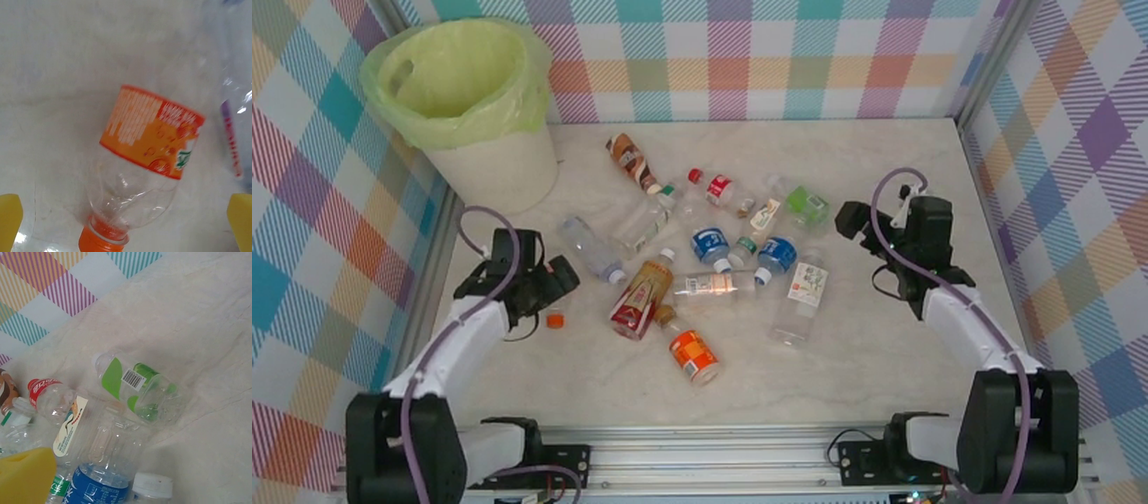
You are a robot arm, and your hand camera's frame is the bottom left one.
Fingertips to the green label at (111, 378): how far? -> 6.9 inches
